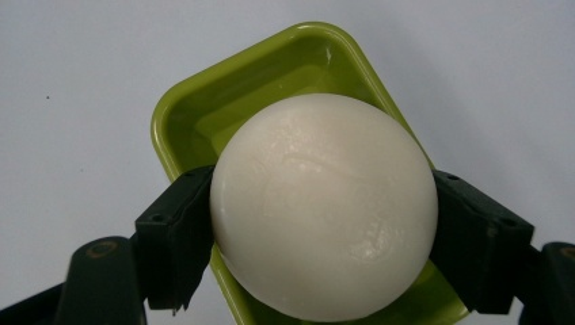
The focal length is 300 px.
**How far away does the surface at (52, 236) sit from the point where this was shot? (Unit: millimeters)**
Roughly 148 mm from the viewpoint.

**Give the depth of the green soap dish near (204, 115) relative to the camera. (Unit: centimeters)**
The camera is 13.3 cm from the green soap dish near (204, 115).

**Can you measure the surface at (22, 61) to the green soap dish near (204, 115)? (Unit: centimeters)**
Just about 12.2 cm.

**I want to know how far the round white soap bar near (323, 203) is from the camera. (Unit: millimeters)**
Roughly 66 mm.

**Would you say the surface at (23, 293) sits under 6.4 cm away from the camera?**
Nope.

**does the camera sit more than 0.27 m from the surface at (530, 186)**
Nope.

